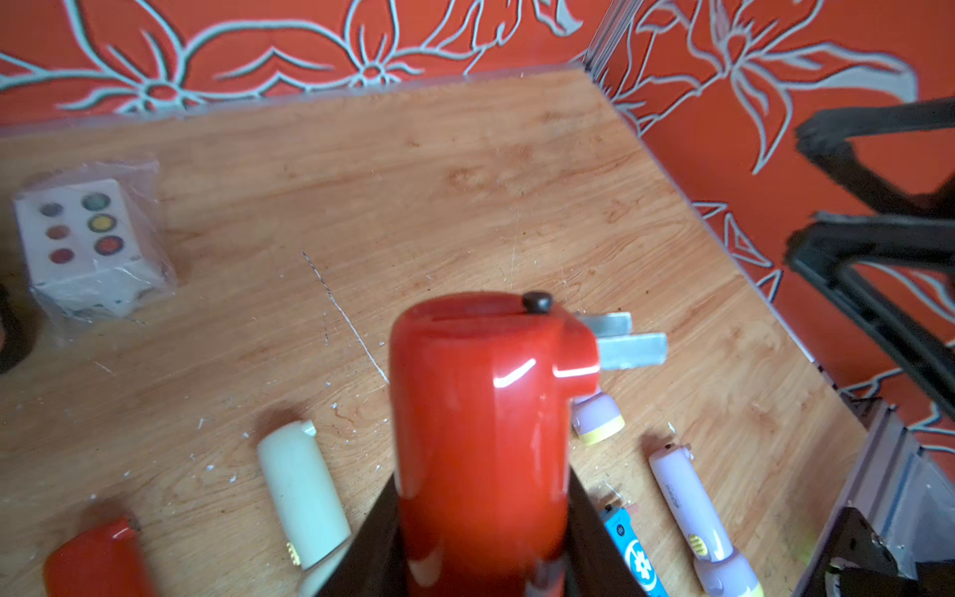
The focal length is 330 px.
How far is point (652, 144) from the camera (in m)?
0.67
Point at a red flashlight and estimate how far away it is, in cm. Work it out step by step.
Position in the image: (480, 413)
Endpoints: (395, 444), (568, 444)
Size in the image = 568 - 395 = 173 px
Actual size ≈ 3.3 cm
Depth = focal length × actual size / size in the image = 330 × 3.3 / 173 = 6.3 cm
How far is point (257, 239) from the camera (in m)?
0.33
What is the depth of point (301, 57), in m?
0.38
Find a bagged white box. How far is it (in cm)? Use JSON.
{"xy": [92, 243], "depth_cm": 24.7}
